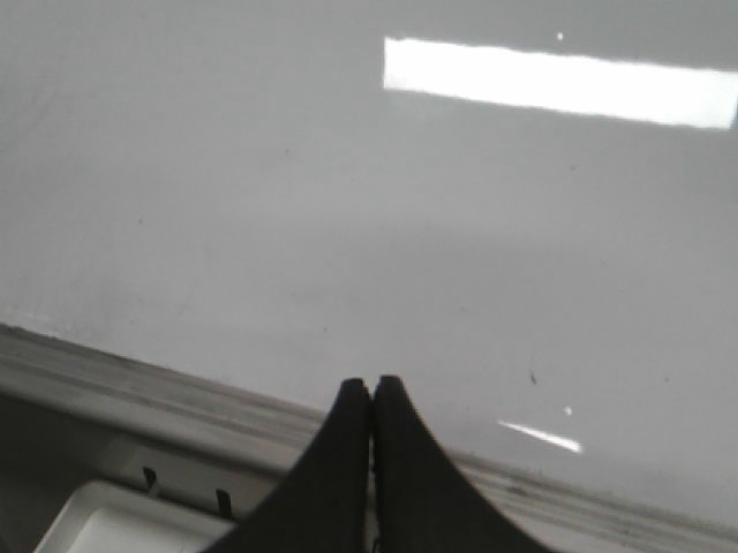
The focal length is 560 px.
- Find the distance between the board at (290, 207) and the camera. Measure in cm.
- 19.1 cm
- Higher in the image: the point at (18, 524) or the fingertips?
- the fingertips
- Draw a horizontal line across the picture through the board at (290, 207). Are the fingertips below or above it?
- below
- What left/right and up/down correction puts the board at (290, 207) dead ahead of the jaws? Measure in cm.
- left: 2.8 cm; up: 2.2 cm
